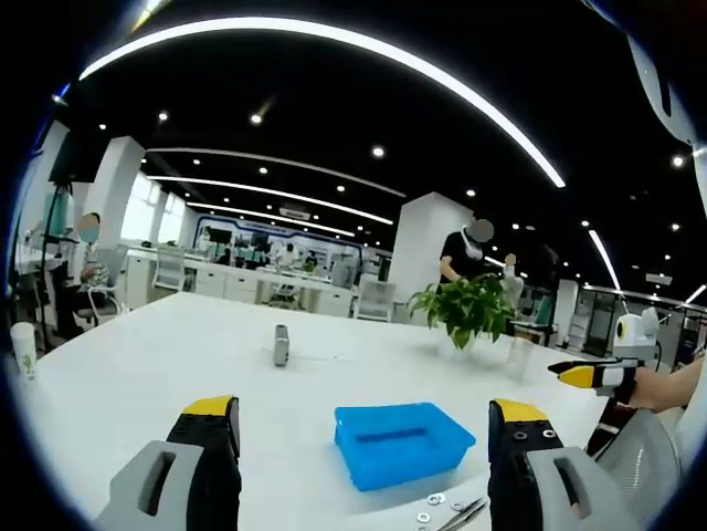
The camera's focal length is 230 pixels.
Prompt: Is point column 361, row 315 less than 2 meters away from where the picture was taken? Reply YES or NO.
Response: NO.

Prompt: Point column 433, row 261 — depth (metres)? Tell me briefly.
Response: Looks like 3.25 meters.

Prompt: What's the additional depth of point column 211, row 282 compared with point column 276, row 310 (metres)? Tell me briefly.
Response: 1.19 meters farther.

